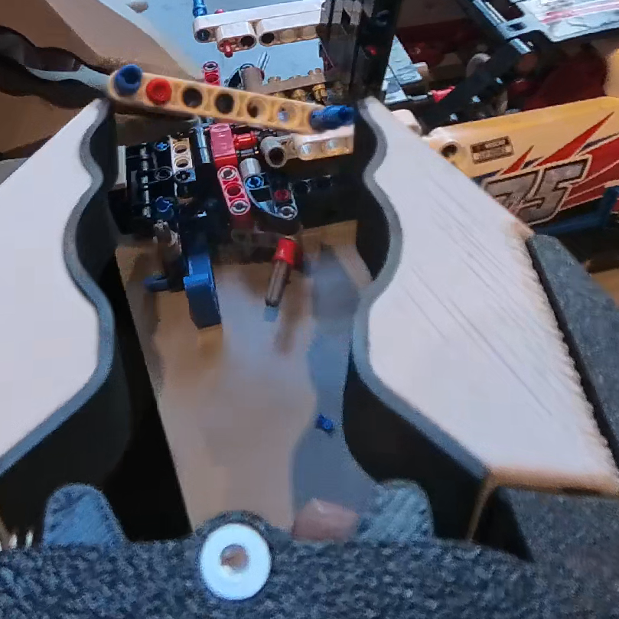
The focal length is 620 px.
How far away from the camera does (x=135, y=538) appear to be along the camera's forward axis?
0.185 metres

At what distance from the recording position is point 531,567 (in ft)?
0.198

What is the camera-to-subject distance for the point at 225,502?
18.2cm

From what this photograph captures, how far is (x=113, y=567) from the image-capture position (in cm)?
5.6

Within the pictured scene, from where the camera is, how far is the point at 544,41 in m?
0.172

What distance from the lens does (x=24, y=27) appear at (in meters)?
0.146

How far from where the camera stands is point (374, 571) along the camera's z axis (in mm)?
59
